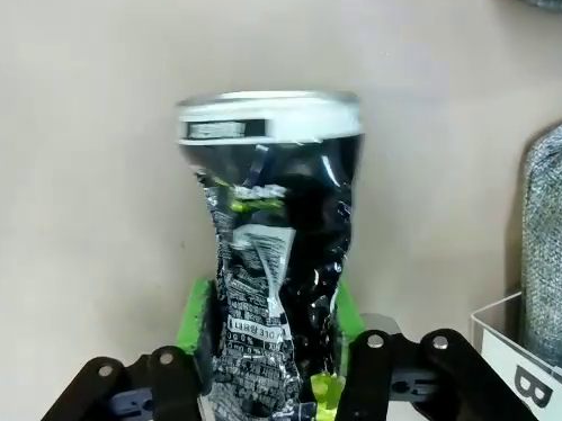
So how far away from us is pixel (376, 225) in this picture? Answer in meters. 0.160
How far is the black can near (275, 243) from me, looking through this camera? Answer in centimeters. 11.1
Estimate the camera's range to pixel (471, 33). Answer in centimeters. 13.4
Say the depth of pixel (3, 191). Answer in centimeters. 14.7
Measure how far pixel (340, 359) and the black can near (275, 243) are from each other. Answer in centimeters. 4.2
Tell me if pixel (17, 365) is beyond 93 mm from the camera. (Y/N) Y.
